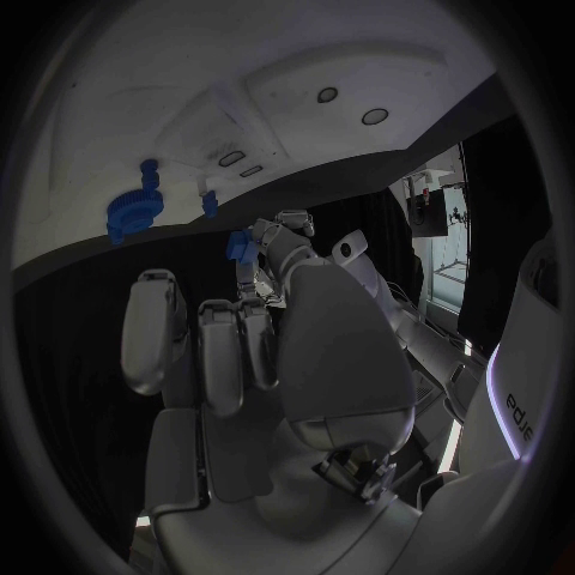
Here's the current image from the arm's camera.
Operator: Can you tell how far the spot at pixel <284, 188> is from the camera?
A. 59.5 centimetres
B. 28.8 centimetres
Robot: B. 28.8 centimetres
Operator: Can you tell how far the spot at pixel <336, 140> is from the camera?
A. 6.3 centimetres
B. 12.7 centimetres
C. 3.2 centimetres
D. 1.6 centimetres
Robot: B. 12.7 centimetres
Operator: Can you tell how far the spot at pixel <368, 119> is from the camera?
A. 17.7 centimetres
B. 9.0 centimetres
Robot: B. 9.0 centimetres
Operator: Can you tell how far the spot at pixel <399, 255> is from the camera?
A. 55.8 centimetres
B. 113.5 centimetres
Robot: B. 113.5 centimetres
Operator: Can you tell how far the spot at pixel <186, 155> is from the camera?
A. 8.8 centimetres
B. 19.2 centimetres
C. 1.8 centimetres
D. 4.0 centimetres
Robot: A. 8.8 centimetres
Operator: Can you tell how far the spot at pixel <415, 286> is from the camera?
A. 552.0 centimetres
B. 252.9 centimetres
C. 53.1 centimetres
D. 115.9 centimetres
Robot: D. 115.9 centimetres
